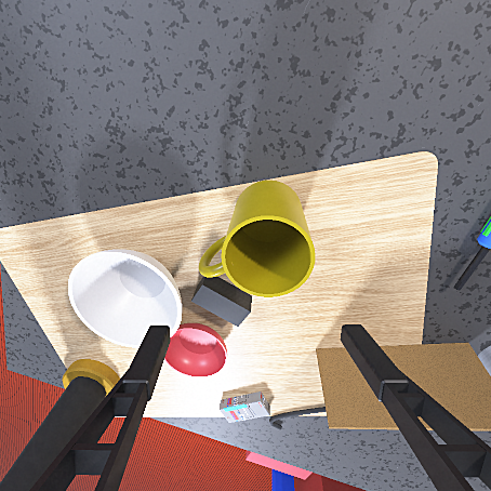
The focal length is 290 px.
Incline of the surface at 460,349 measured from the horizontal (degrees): 79 deg
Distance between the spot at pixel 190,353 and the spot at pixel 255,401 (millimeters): 120 millimetres
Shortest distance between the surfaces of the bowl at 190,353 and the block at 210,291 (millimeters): 32 millimetres
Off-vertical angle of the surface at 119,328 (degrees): 25 deg
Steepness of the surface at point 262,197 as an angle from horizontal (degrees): 90 deg
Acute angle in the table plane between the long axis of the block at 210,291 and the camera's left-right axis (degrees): 32 deg
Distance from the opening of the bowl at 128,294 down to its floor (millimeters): 52 millimetres
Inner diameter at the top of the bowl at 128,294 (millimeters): 121 millimetres
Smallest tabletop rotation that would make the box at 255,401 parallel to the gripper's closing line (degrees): 26 deg
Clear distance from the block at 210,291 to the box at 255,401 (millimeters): 151 millimetres
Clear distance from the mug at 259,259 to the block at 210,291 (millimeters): 42 millimetres
